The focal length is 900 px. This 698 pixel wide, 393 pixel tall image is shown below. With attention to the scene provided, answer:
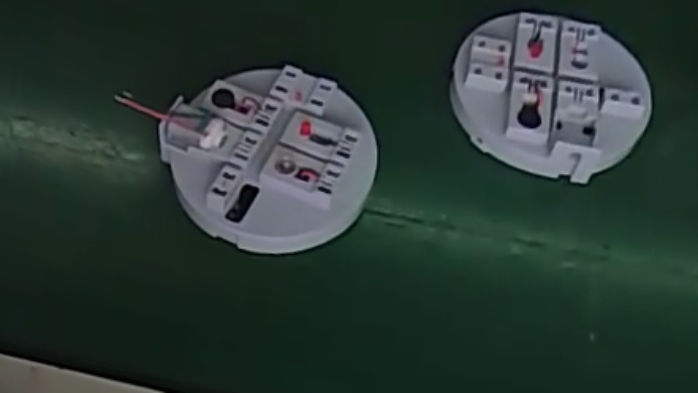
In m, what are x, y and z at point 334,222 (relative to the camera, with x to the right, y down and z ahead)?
(-0.007, 0.013, 0.438)

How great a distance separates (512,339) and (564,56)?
0.55 metres

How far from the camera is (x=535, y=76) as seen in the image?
1.618 ft

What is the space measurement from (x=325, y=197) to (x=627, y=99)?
0.18 m

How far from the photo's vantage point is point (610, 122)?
0.49 meters

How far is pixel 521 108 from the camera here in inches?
19.22

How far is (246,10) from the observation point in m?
0.83

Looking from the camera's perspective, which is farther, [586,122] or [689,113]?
[689,113]

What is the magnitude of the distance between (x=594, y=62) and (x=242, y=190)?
0.21 meters

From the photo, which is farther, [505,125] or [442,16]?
[442,16]

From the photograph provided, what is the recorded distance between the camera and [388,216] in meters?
0.97

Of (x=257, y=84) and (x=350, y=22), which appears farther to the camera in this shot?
(x=350, y=22)

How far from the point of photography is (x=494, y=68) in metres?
0.49

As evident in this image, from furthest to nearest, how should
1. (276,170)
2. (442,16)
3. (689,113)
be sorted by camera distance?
(442,16) > (689,113) > (276,170)

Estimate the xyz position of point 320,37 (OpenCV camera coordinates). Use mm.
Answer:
(-28, -155, 868)

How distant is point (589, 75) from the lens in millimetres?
496

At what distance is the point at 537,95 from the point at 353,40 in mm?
370

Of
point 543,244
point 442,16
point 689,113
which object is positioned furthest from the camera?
point 543,244

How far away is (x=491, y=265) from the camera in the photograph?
3.034ft

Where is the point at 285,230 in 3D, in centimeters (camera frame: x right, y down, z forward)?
(-3.0, 1.6, 42.9)

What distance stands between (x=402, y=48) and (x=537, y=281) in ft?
0.94

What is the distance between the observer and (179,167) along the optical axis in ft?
1.48
